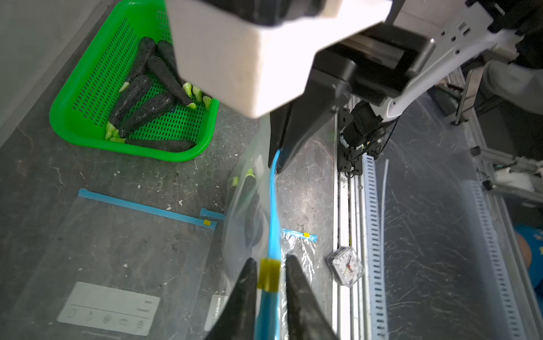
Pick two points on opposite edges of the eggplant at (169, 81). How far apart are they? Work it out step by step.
True size ~ 15.3 cm
Edges: (149, 57), (193, 108)
Size in the image = sqrt((193 - 149)**2 + (108 - 57)**2) = 67 px
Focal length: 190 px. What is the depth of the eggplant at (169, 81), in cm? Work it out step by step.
Depth = focal length * true size / size in the image = 190 * 15.3 / 67 = 43.4 cm
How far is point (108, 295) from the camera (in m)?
0.324
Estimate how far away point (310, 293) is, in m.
0.071
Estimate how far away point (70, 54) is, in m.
0.467
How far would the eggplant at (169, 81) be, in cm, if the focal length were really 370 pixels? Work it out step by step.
Depth = focal length * true size / size in the image = 370 * 15.3 / 67 = 84.5 cm
